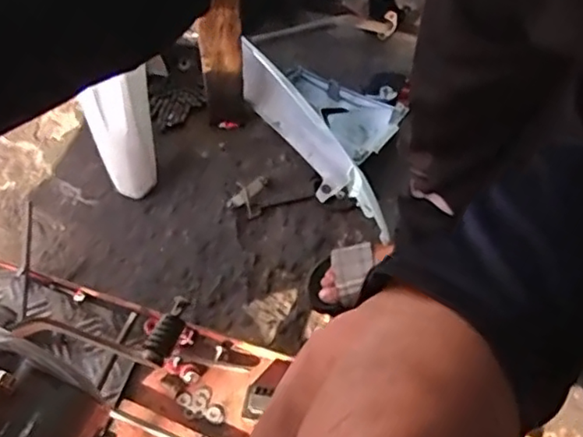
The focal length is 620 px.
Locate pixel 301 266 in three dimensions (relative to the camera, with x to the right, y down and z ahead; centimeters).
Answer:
(1.9, 9.2, 117.8)

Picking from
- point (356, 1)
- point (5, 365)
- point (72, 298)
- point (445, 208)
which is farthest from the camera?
point (356, 1)

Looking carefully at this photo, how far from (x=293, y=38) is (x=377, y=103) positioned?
23.4 centimetres

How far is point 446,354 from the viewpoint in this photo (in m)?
0.141

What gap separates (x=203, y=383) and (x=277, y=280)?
51.8 cm

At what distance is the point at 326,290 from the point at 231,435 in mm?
514

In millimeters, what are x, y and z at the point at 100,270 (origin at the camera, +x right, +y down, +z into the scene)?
(-346, 95, 1126)

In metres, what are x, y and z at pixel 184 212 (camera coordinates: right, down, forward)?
(-0.205, -0.012, 1.187)

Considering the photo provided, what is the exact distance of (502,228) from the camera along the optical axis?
0.204 m

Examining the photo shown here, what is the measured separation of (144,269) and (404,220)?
1.554 ft

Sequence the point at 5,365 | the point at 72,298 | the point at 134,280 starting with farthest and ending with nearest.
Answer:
the point at 134,280 → the point at 72,298 → the point at 5,365

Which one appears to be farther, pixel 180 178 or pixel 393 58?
pixel 393 58

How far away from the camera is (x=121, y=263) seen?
3.726ft

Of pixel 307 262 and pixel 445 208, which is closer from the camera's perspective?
pixel 445 208

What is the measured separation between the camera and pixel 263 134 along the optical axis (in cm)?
128.4

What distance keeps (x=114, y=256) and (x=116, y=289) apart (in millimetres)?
70

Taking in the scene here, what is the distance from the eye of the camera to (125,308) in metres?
0.671

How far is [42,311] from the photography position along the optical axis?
67.9 centimetres

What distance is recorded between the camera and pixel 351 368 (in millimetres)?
142

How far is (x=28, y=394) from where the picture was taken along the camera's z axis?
0.983 ft

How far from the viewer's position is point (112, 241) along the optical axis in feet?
3.816

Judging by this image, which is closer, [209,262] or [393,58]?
[209,262]

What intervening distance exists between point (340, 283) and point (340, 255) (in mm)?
54
